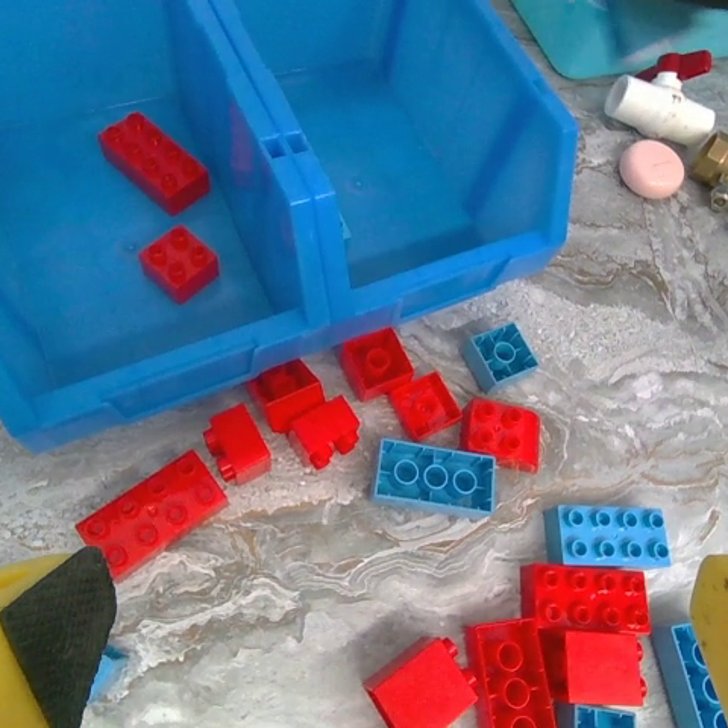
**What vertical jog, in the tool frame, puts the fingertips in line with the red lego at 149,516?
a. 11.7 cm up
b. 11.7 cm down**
b

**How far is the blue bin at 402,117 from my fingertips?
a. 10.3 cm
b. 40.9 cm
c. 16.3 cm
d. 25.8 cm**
b

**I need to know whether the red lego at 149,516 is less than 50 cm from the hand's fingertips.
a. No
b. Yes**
b

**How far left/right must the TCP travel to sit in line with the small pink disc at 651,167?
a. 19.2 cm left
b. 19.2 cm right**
b

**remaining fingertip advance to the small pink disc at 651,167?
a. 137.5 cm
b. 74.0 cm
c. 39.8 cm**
c

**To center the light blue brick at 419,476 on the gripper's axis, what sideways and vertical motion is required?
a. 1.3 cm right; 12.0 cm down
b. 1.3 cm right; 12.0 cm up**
a

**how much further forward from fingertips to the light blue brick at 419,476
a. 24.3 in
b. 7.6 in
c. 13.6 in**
b

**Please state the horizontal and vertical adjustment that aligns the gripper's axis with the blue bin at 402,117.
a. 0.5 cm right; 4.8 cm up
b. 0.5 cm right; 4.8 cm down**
a

